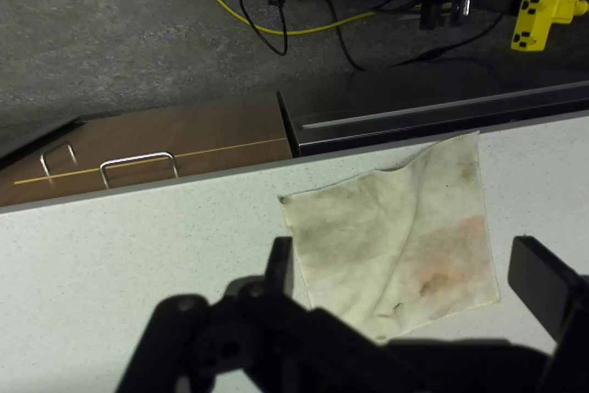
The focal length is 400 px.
Set the gripper width for the towel: how wide is it? In cm, please.
Answer: 27.6 centimeters
